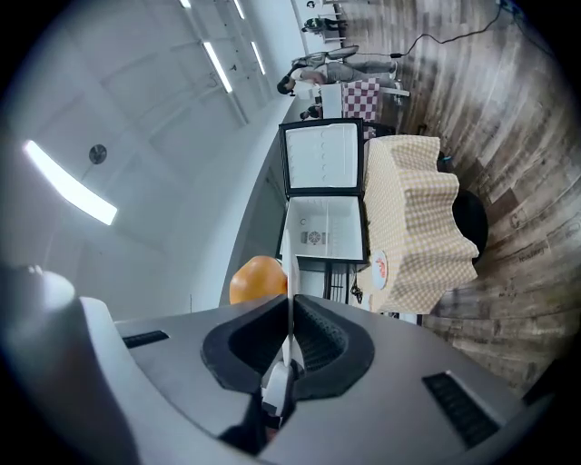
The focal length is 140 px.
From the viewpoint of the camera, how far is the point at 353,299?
32.58 inches

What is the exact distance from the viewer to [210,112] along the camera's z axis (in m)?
2.60

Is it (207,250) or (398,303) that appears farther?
(207,250)

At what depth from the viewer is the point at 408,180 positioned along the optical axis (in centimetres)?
32.6

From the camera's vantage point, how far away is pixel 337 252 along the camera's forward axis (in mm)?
872

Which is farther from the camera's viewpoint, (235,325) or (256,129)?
(256,129)

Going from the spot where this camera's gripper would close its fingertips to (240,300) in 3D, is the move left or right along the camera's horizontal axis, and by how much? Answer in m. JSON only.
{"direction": "left", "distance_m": 0.045}

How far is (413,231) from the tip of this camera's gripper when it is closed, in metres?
0.42

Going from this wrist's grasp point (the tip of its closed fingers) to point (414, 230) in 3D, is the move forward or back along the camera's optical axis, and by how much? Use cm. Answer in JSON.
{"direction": "forward", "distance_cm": 21.0}

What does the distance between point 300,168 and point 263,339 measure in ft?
2.71

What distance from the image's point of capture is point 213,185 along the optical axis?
8.477 feet

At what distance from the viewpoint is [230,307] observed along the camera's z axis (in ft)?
0.25

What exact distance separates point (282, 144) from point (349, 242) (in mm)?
749

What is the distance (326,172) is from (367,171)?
0.762 ft

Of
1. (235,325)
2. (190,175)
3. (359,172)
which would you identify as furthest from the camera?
(190,175)

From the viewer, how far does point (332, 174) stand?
2.420ft

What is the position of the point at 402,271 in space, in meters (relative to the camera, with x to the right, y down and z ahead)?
(0.341, 0.127, 0.345)

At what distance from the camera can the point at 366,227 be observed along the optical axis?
70.7 centimetres

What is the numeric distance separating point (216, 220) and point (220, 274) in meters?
0.94

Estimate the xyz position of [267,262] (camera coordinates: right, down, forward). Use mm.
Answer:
(-24, 34, 136)

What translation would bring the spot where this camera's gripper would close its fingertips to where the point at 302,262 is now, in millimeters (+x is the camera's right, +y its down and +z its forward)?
(67, 119, 611)

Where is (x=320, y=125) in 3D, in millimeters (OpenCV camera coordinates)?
(158, -557, 625)

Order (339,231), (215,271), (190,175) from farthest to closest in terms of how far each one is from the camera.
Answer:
1. (190,175)
2. (215,271)
3. (339,231)

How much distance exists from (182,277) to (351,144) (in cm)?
266.4

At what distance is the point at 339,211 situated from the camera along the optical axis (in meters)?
0.92

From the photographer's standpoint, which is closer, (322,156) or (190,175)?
(322,156)

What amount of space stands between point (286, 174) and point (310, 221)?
38.1 cm
